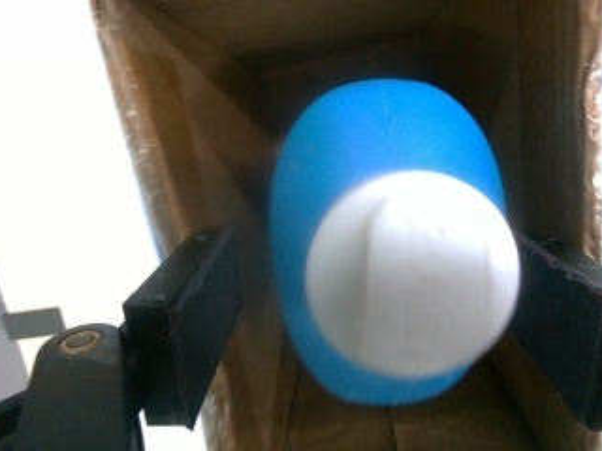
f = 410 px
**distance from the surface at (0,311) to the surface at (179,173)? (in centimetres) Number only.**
33

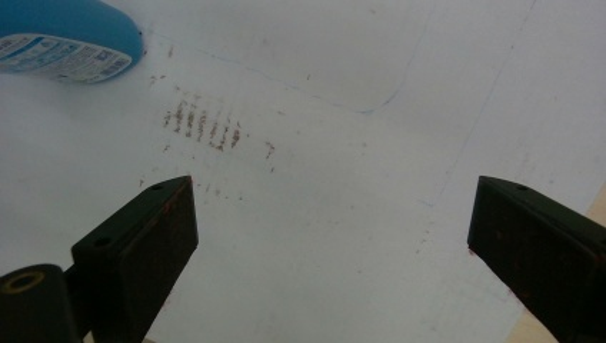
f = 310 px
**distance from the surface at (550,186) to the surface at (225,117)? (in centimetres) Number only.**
30

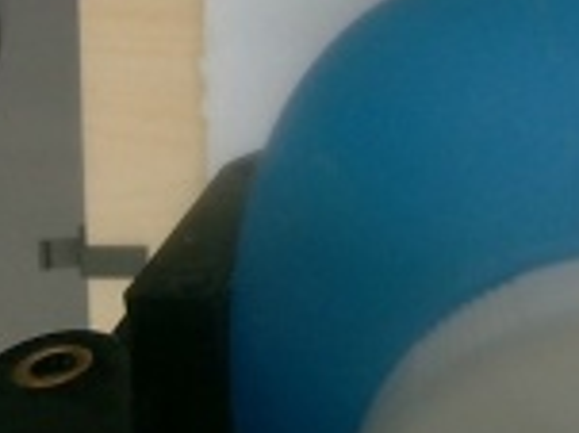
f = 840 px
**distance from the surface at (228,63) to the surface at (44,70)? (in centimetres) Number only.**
85

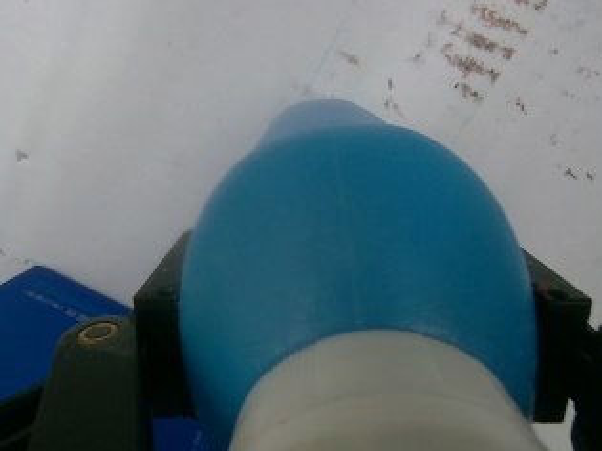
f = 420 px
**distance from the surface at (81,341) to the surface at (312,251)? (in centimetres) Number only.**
4

